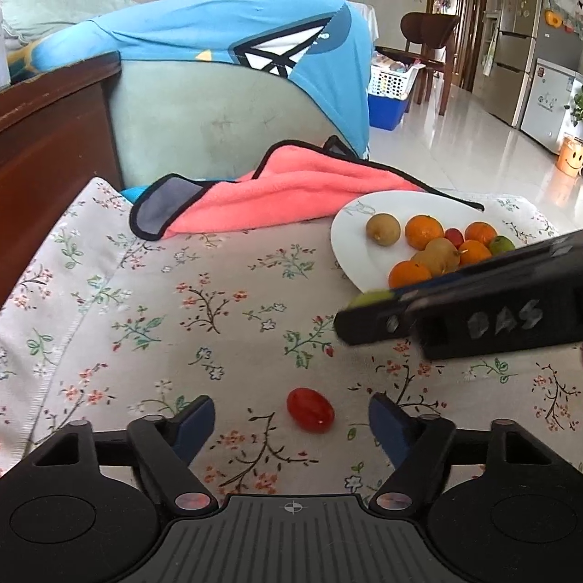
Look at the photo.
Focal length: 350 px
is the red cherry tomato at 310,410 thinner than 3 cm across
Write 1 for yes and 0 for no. 1
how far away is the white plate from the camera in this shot Roughly 26 cm from the viewpoint.
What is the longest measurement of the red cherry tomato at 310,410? Roughly 3 cm at its longest.
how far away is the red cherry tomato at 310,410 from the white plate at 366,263 Close to 13 cm.
